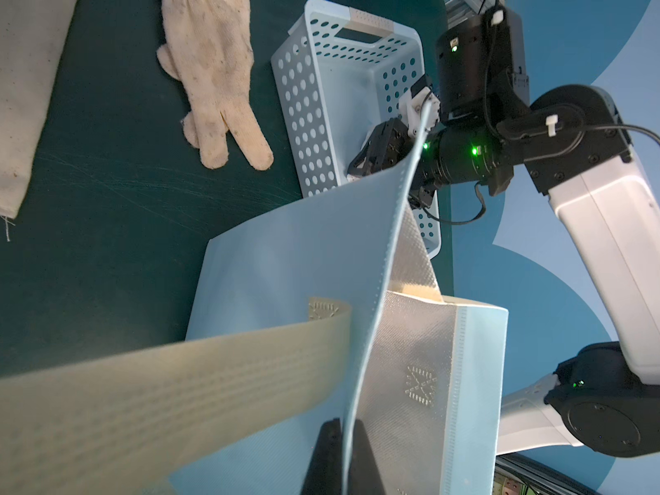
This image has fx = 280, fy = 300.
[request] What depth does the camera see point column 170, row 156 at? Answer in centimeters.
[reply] 27.6
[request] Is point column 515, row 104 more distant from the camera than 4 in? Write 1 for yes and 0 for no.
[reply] 1
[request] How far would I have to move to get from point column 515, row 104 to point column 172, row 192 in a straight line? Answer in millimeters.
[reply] 313
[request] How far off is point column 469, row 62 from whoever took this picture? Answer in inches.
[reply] 9.6
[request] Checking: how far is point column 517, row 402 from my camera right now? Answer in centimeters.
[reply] 33.0
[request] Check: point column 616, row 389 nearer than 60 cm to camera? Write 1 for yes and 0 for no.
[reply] 1
